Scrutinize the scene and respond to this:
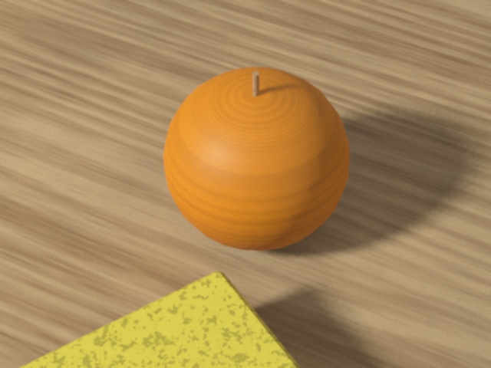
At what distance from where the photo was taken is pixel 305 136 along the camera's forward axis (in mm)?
431

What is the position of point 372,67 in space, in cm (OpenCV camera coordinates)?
(5.9, -5.4, 54.9)

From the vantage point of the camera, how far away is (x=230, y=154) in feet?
1.400

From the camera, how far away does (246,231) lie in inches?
17.24

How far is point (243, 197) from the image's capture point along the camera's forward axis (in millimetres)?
428

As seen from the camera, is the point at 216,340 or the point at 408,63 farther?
the point at 408,63

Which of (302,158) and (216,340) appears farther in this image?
(302,158)

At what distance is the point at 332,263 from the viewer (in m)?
0.467

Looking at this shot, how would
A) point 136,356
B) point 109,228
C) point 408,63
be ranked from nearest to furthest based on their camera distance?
1. point 136,356
2. point 109,228
3. point 408,63

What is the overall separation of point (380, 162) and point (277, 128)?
91 millimetres

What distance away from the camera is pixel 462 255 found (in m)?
0.469

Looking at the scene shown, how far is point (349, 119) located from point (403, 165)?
0.119 ft

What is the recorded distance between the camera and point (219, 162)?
1.404ft

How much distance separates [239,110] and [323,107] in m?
0.033

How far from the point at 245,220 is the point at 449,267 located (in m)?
0.089

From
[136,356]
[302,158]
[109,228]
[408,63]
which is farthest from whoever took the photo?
[408,63]

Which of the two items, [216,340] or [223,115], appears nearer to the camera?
[216,340]

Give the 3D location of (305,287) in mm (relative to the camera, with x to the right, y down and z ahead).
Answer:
(23, 40, 459)

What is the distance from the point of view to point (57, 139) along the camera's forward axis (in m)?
0.519

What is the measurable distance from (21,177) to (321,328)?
14.9 centimetres

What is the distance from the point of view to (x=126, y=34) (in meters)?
0.570

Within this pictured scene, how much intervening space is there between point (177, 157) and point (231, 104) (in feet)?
0.094

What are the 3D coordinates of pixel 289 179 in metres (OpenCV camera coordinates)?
(0.016, -0.002, 0.428)
